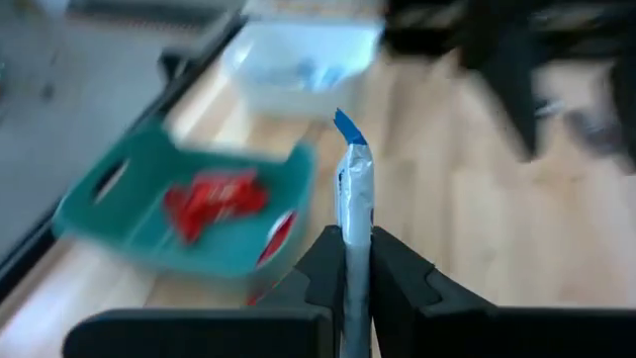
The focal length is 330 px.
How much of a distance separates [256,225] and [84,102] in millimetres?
2313

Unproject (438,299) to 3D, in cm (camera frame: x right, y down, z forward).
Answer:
(2.2, 2.3, 6.0)

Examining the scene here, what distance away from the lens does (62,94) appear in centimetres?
216.7

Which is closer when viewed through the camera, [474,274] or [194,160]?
[474,274]

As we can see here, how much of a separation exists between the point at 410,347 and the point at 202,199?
0.302 metres

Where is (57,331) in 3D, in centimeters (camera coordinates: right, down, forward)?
(-22.7, 13.3, 28.4)

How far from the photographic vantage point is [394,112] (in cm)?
45.8

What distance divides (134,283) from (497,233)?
35.6 centimetres

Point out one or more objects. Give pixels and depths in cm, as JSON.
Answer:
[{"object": "teal basket", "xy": [179, 204], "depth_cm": 34.3}, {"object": "blue-and-white candy bar", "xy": [353, 216], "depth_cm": 9.1}]

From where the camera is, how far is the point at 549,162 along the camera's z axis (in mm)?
379

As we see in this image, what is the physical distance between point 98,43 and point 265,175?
3.031 meters

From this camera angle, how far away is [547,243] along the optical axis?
310mm

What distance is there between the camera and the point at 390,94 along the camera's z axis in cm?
48.8

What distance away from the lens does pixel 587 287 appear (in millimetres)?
279

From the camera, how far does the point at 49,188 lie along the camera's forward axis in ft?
5.268

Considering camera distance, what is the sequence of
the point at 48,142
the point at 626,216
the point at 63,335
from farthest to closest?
the point at 48,142 → the point at 626,216 → the point at 63,335

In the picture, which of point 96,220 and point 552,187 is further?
point 552,187

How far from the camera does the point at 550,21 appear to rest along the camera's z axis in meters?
0.160
